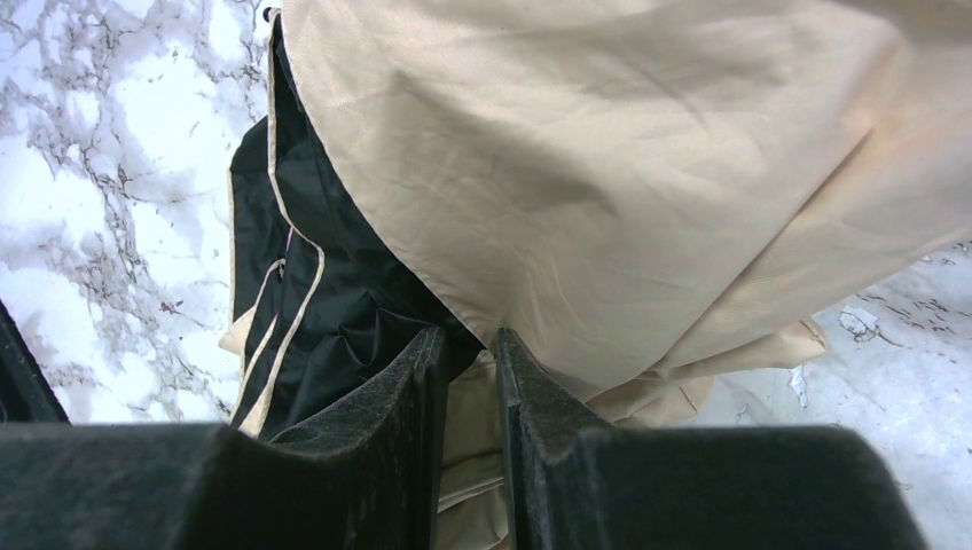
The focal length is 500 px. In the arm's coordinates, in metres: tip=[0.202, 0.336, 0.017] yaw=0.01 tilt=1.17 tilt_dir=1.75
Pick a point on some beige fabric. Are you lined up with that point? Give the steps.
Beige fabric: at (642, 172)
Going straight down, the gripper lands at: (471, 341)
Error right in the image ≈ 0.057 m
Error up in the image ≈ 0.015 m
Image right, in the arm's axes = (cos(yaw), sin(yaw)) = (cos(0.01), sin(0.01)) = (1.000, 0.010)
Image up, in the arm's axes = (-sin(yaw), cos(yaw)) = (-0.010, 1.000)
Move = error right × image right + error up × image up = 0.057 × (1.000, 0.010) + 0.015 × (-0.010, 1.000) = (0.057, 0.016) m
New position = tip + move = (0.202, 0.336) + (0.057, 0.016) = (0.259, 0.352) m
Distance to move = √(0.057² + 0.016²) = 0.059 m
Lined up (within 0.02 m)? 0.059 ≥ 0.02, so no
